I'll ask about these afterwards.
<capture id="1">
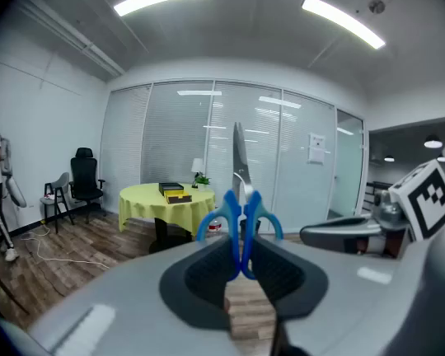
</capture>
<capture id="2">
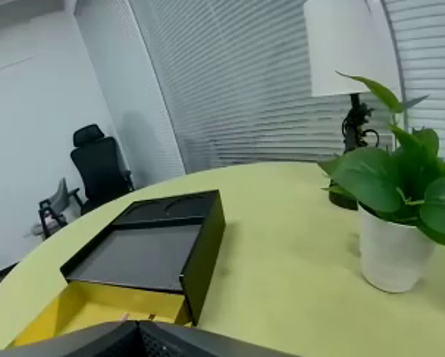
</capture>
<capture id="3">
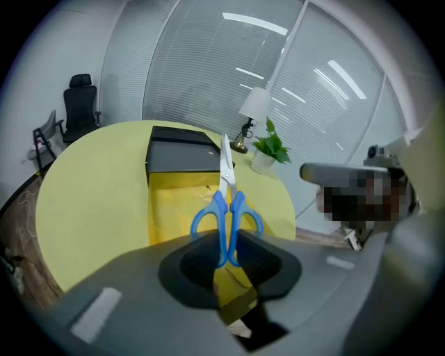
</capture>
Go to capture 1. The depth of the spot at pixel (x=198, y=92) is one hundred seventy-three centimetres.
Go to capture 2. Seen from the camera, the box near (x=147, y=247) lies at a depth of thirty-one centimetres.
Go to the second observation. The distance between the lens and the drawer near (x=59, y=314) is twenty-two centimetres.
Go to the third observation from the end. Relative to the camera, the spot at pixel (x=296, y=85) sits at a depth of one hundred sixty-one centimetres.
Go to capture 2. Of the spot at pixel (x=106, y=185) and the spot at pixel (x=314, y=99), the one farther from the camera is the spot at pixel (x=106, y=185).
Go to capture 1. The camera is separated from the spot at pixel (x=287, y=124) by one hundred seventy centimetres.
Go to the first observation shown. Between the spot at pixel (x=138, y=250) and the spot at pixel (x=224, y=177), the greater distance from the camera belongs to the spot at pixel (x=224, y=177).
